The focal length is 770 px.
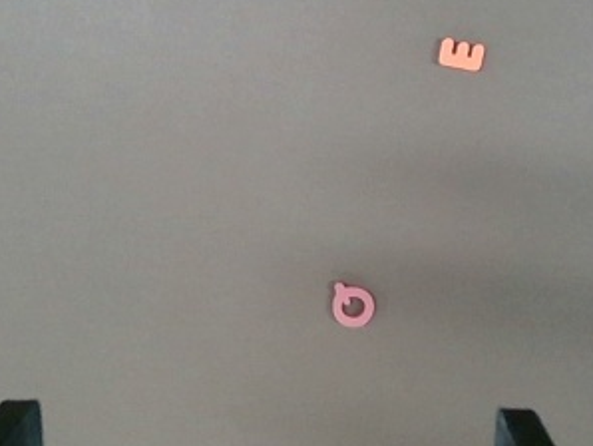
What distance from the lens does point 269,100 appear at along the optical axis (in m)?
0.587

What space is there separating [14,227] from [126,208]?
0.091 metres

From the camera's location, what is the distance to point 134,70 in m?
0.586

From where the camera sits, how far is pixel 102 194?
23.95 inches

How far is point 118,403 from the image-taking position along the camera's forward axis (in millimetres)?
647

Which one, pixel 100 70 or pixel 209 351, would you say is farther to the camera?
pixel 209 351

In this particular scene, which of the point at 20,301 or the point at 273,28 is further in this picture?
the point at 20,301

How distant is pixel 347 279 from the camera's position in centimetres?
61.7

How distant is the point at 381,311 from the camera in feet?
2.040

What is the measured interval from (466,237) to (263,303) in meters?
0.169

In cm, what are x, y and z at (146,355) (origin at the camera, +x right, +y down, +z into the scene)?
(-12.1, 10.5, 63.7)

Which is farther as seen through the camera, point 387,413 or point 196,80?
point 387,413

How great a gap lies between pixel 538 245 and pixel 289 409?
23.9 cm

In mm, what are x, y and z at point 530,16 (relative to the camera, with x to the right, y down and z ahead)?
(177, -156, 566)

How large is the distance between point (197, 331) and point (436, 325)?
19.1 cm

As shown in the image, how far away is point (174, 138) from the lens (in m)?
0.596

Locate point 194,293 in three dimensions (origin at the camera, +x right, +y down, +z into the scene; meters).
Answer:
(-0.081, 0.055, 0.624)

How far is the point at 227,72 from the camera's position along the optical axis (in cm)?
58.4

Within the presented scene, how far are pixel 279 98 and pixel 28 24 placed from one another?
0.653 feet

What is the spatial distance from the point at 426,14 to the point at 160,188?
0.245m

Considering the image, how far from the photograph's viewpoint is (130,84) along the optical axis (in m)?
0.588
